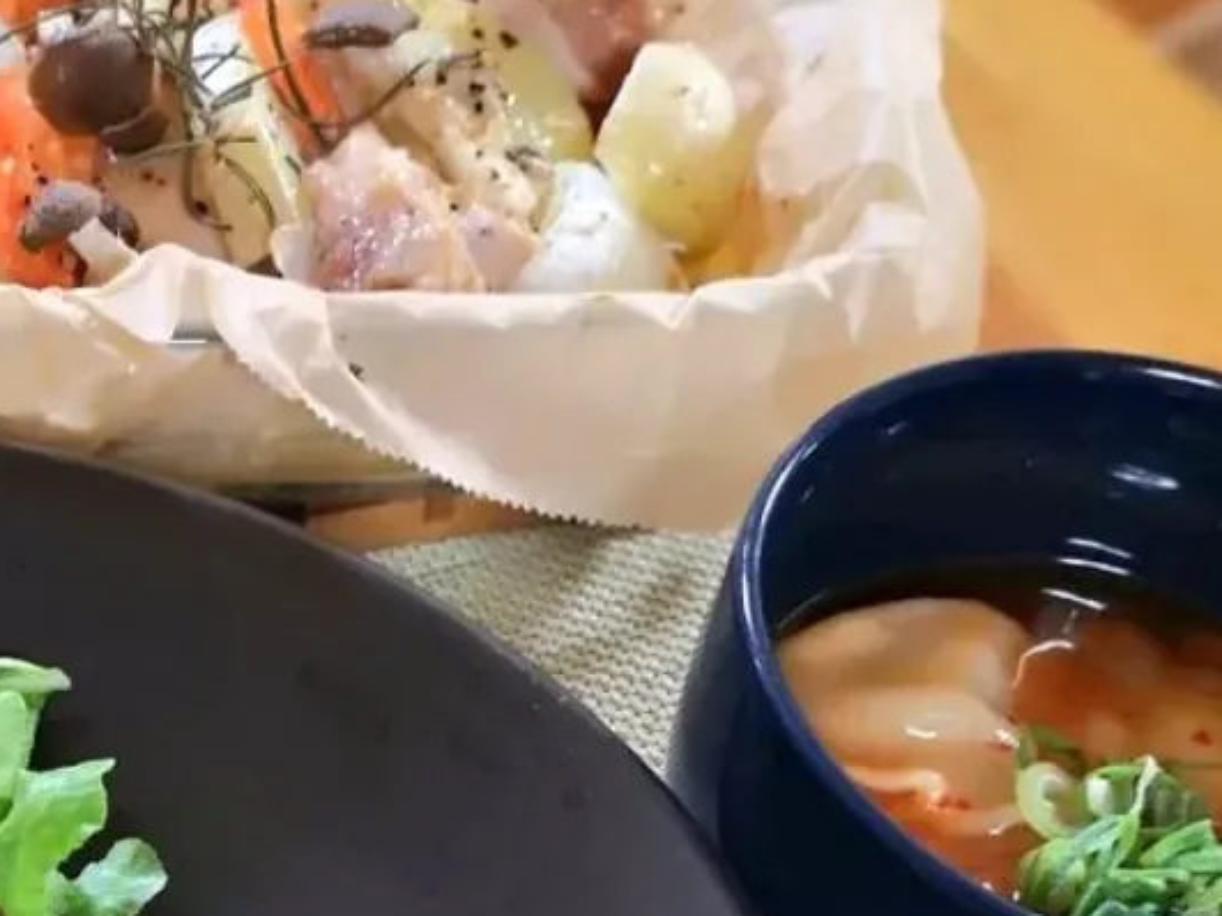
Question: Would the sliced onion located at <592, 240> make it through a 14 mm-wide passage? (Y/N)
Answer: N.

Question: Please report the distance between the lens and the carrot slice located at <21, 176>.
Answer: 619 mm.

